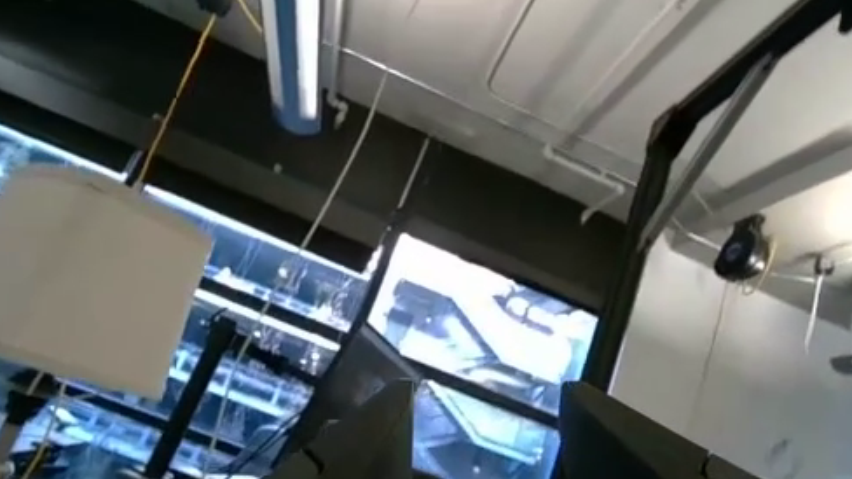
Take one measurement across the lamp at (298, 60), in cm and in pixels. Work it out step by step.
Real size ≈ 18.6 cm
Opposite edges: (267, 60), (318, 60)
Size in the image = 318 − 267 = 51 px
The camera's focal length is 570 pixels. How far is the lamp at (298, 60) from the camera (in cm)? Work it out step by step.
Distance from the camera = focal length × real size ÷ size in the image = 570 × 18.6 ÷ 51 = 207.9 cm
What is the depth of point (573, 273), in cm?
386.2
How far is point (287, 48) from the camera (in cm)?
196.6
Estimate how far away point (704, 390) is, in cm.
332.5
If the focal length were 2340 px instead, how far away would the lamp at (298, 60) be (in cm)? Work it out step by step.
Distance from the camera = focal length × real size ÷ size in the image = 2340 × 18.6 ÷ 51 = 853.4 cm
